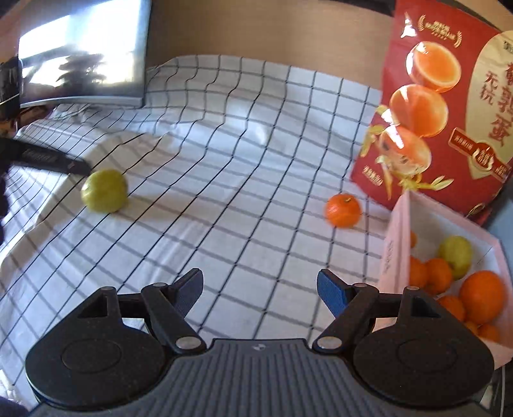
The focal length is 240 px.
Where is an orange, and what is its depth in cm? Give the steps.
Position in the image: (342, 210)
Opposite edges: (324, 210), (361, 210)
Size in pixels = 361 - 324 = 37 px
Physical size: about 4.8 cm
Distance = focal length * physical size / size in pixels = 240 * 4.8 / 37 = 31.1 cm
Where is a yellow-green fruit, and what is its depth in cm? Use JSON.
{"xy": [104, 193], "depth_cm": 24.8}
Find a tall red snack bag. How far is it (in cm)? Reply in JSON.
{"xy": [439, 138], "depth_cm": 24.1}
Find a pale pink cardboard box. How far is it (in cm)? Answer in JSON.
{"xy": [433, 222], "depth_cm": 27.5}
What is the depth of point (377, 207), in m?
0.35
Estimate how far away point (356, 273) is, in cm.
25.5
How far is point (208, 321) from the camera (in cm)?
20.0
